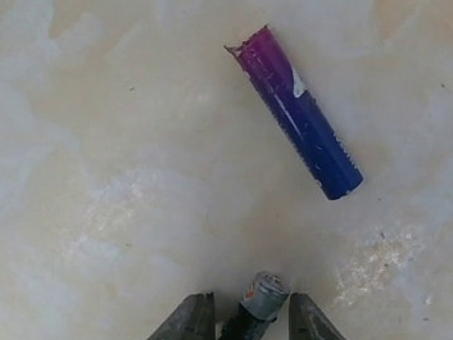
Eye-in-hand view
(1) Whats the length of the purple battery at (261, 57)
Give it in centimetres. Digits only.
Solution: 4.3
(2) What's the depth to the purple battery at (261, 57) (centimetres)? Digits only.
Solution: 12.7
